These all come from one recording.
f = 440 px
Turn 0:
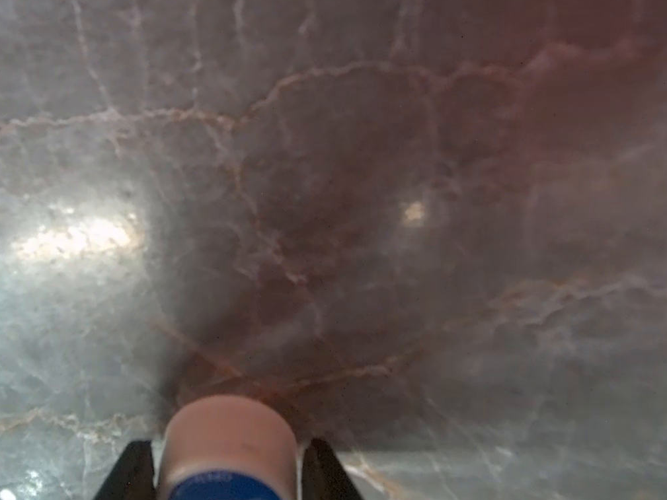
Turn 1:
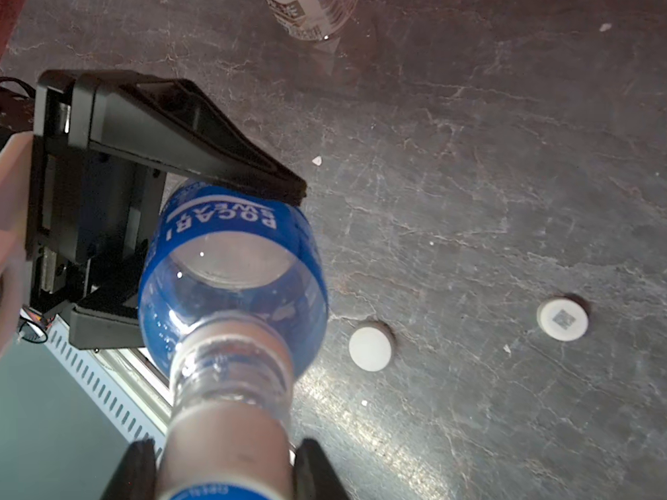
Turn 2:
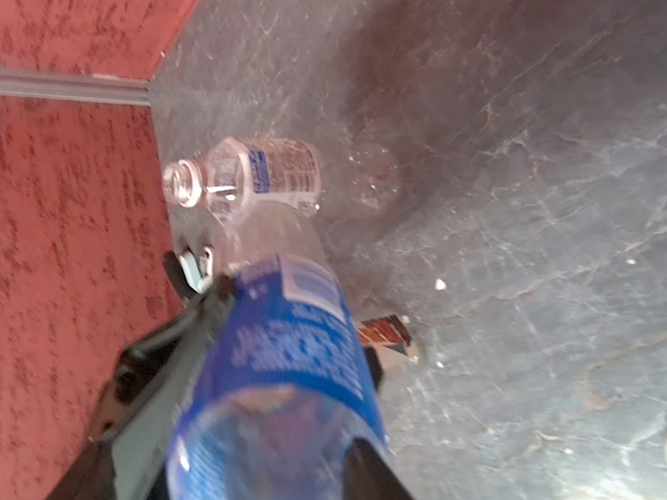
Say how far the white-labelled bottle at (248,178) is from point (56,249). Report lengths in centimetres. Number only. 57.1
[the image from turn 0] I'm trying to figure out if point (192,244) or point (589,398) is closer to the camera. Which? point (192,244)
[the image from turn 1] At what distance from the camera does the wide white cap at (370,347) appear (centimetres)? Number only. 42.8
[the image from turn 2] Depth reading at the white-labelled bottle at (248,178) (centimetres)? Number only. 30.2
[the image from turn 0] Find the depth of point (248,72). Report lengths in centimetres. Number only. 6.8
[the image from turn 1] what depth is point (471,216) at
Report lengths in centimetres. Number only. 42.0
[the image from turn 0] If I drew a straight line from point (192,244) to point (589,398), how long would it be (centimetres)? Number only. 8.6
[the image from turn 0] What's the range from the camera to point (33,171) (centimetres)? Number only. 6.9
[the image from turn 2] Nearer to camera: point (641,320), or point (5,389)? point (641,320)
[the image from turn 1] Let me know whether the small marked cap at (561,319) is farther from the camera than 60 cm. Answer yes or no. No
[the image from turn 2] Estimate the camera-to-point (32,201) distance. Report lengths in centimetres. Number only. 67.3
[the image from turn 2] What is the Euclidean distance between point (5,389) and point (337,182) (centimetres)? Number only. 57.8
